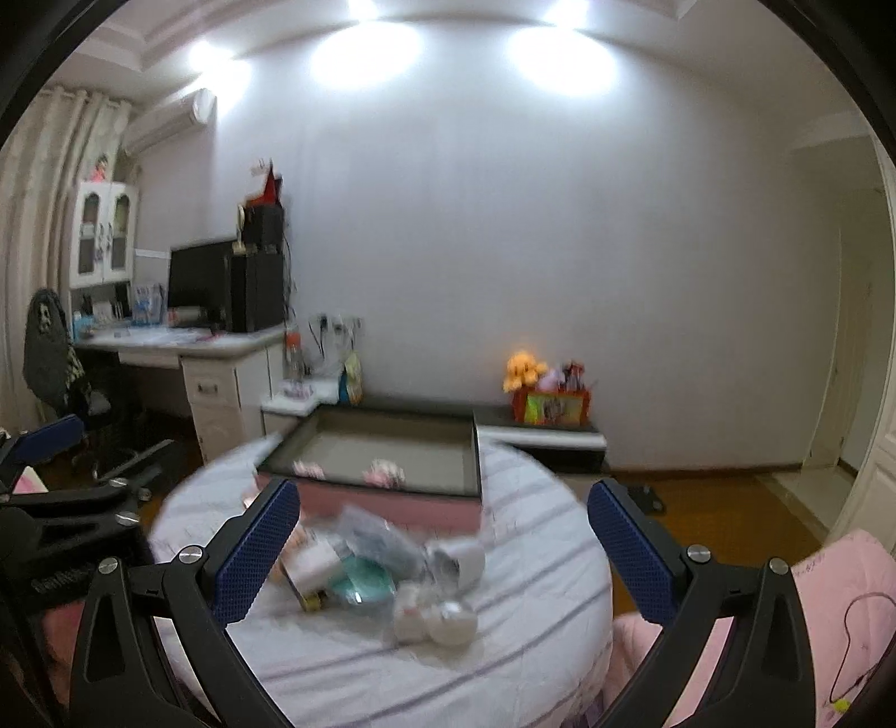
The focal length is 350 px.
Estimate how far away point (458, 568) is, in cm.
28.0
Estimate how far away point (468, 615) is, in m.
0.22
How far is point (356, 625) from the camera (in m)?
0.24
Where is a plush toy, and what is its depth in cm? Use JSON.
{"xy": [524, 372], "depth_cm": 141.4}
